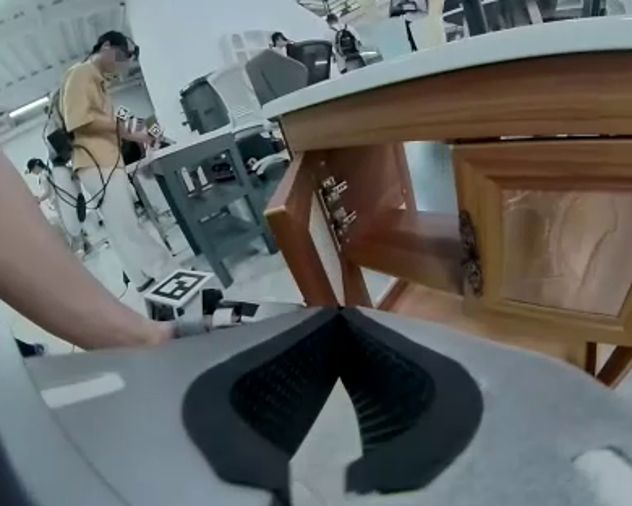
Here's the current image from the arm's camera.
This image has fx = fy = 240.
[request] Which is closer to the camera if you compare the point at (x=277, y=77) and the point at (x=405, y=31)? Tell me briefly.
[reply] The point at (x=405, y=31), it seems.
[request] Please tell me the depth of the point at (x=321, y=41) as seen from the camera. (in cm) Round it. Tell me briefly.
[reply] Approximately 149 centimeters.
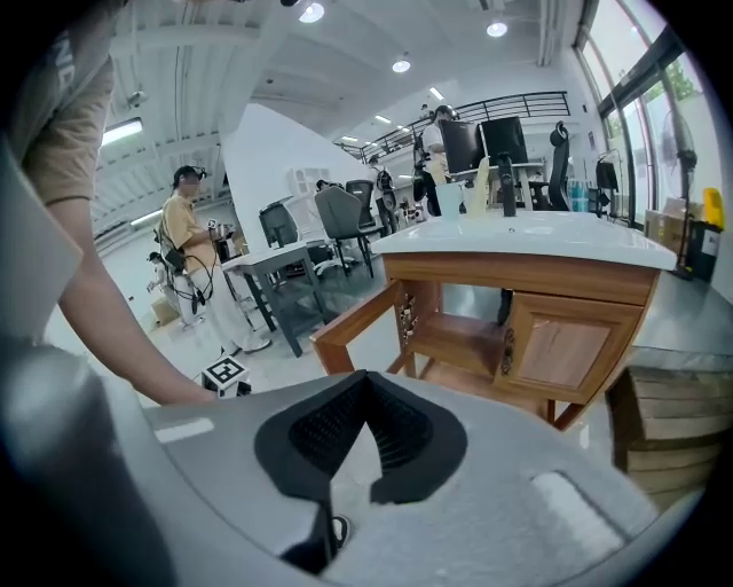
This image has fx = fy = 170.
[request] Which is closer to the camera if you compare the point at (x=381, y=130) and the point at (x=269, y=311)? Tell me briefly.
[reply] The point at (x=269, y=311), it seems.
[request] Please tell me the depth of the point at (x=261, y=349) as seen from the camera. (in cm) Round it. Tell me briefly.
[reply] Approximately 137 centimeters.
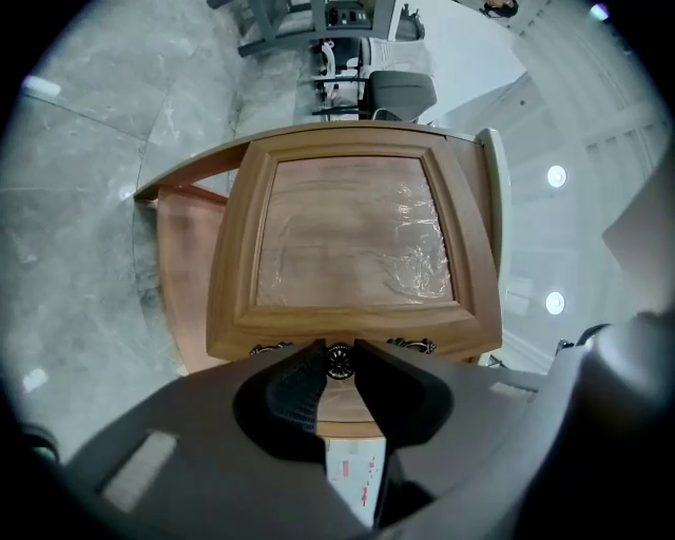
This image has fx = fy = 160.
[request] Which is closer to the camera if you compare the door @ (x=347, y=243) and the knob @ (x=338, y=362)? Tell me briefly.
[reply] The knob, it seems.
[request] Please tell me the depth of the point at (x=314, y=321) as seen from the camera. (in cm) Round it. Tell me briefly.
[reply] Approximately 12 centimeters.
